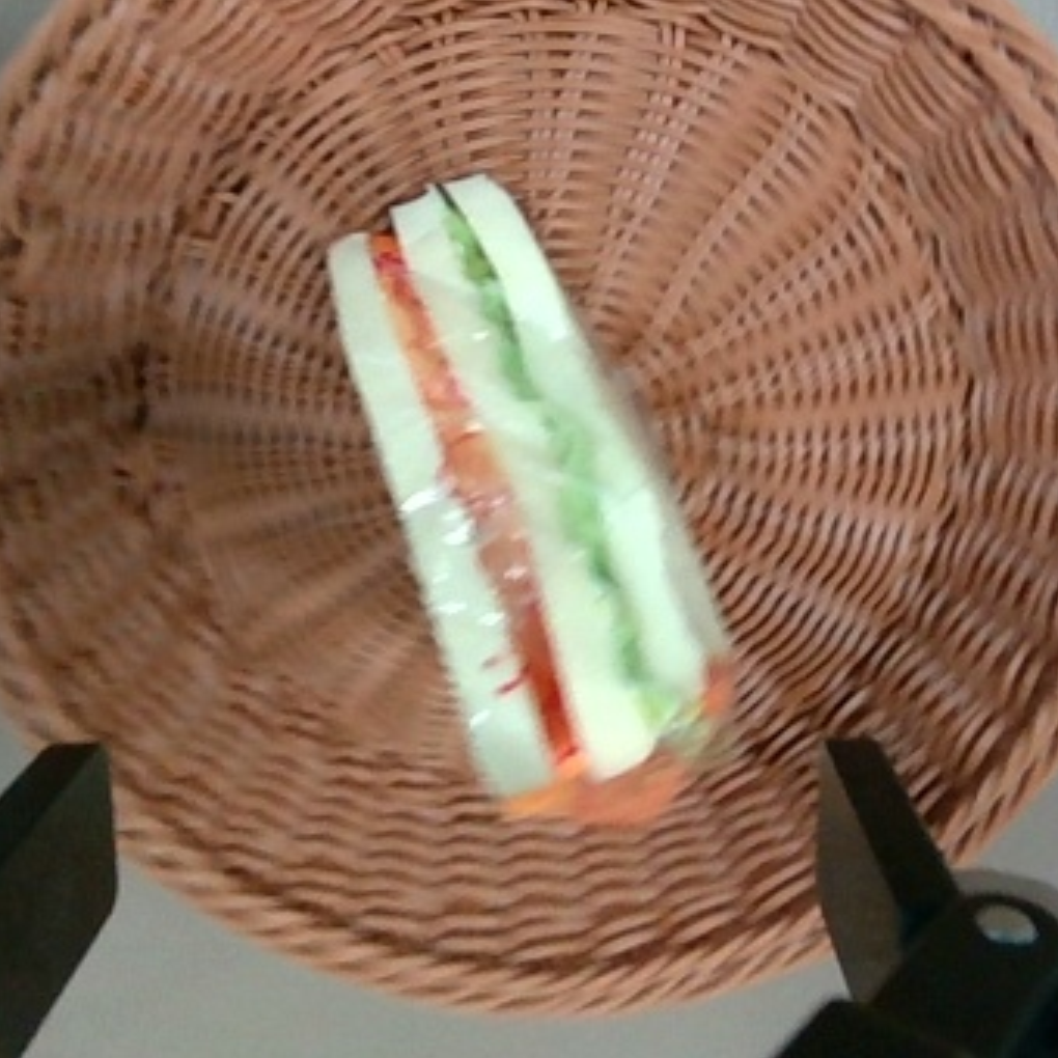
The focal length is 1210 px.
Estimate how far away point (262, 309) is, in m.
0.315
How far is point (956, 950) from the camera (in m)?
0.103
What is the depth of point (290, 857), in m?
0.318
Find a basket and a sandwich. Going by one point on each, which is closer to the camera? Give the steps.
Basket: pixel (922, 157), depth ≈ 29.5 cm
Sandwich: pixel (533, 514), depth ≈ 23.5 cm
Compare the depths: 23.5 < 29.5
Answer: sandwich
